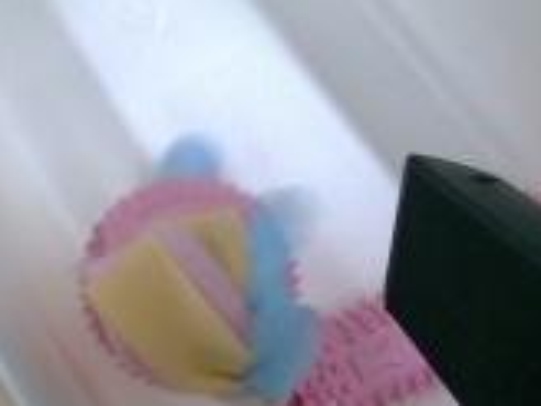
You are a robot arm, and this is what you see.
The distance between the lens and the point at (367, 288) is 26.6 cm.
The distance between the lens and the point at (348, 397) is 22.8 cm.
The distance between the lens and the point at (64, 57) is 27.3 cm.
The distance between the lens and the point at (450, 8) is 26.5 cm.
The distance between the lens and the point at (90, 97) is 27.1 cm.
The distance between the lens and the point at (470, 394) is 9.4 cm.
